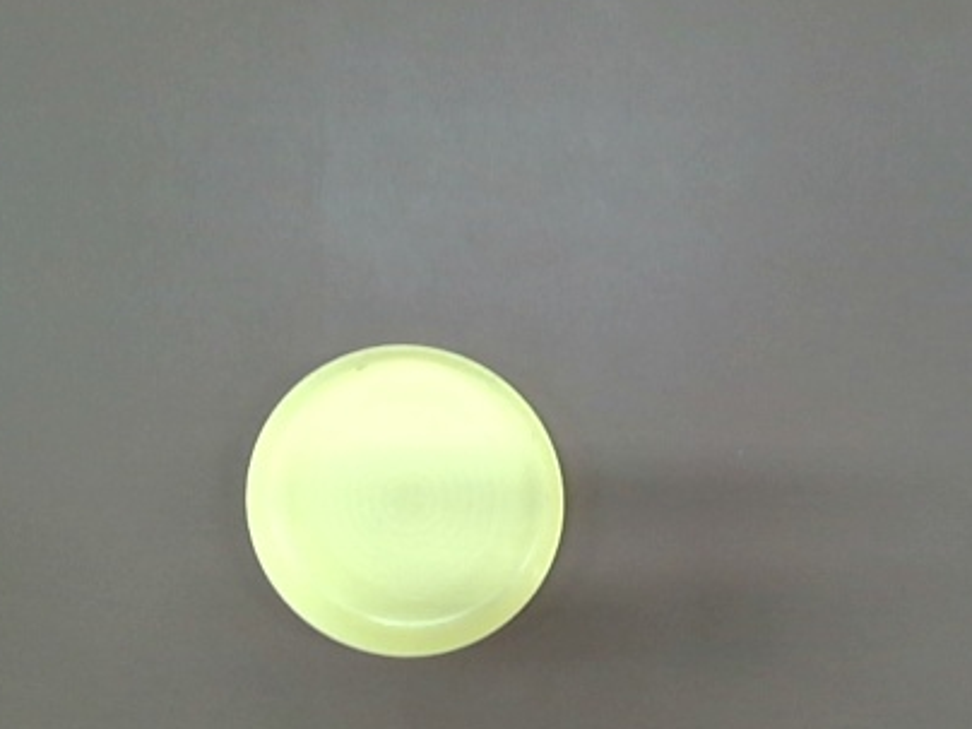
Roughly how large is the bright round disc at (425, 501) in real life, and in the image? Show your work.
Physical span: about 18.6 cm
Edges: (246, 501), (561, 501)
Span in the image = 561 - 246 = 315 px
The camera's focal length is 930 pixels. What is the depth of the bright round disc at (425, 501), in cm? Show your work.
Distance from the camera = focal length * physical span / span in the image = 930 * 18.6 / 315 = 54.9 cm
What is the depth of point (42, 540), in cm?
56.2
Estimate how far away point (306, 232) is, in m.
0.542
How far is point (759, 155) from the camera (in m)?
0.539
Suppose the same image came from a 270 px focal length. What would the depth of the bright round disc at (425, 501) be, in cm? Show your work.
Distance from the camera = focal length * physical span / span in the image = 270 * 18.6 / 315 = 15.9 cm
